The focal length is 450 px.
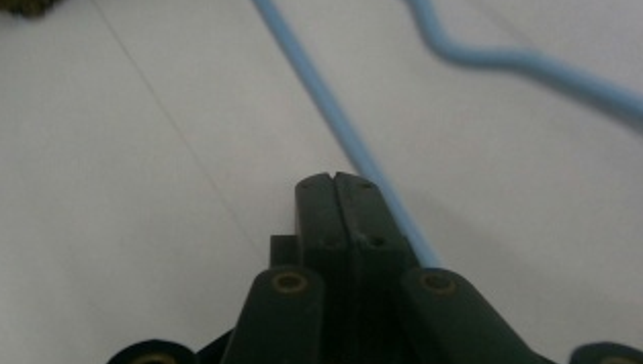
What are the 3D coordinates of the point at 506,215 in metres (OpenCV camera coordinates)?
(0.045, 0.008, 0.111)

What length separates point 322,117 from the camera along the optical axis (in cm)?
12.6

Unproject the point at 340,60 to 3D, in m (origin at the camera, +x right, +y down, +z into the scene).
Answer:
(0.005, -0.035, 0.131)

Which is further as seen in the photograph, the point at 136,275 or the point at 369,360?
the point at 136,275

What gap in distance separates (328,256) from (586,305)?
0.220 ft

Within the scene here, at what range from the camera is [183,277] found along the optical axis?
4.64 inches

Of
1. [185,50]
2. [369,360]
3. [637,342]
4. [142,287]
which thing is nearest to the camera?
[369,360]

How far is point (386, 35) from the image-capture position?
0.131m

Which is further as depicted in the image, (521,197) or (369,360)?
(521,197)

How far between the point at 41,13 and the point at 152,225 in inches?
3.79

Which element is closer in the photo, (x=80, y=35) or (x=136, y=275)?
(x=136, y=275)

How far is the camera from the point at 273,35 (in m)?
0.137

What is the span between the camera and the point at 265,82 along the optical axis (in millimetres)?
133

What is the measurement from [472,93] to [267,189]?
61mm

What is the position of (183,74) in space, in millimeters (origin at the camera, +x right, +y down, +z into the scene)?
(-44, -34, 138)

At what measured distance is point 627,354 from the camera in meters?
0.056

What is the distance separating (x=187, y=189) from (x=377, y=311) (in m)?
0.074

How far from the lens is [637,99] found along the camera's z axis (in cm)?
11.5

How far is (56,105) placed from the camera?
142 millimetres

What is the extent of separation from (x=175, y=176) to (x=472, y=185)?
3.21 inches

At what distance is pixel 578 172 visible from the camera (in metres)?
0.111

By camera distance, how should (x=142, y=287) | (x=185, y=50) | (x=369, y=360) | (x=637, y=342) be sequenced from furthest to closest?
(x=185, y=50)
(x=142, y=287)
(x=637, y=342)
(x=369, y=360)

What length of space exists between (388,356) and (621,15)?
4.36 inches
